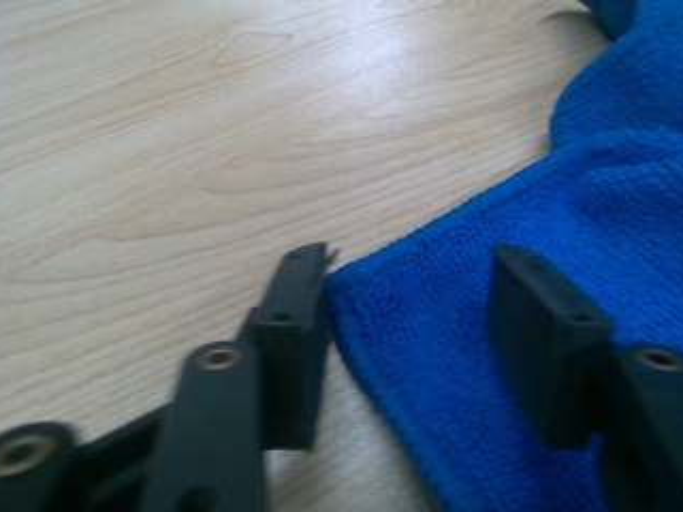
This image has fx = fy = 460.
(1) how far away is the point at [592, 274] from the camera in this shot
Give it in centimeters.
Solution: Its depth is about 9.9 centimeters.
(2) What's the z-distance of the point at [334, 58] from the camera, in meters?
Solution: The camera is 0.164 meters from the point at [334, 58].
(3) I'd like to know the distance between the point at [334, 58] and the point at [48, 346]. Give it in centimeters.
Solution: Best guess: 12.5 centimeters.
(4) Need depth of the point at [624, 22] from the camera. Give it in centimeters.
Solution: That's 15.6 centimeters.
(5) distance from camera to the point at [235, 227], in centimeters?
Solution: 12.8 centimeters.
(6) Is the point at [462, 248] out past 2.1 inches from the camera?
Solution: yes
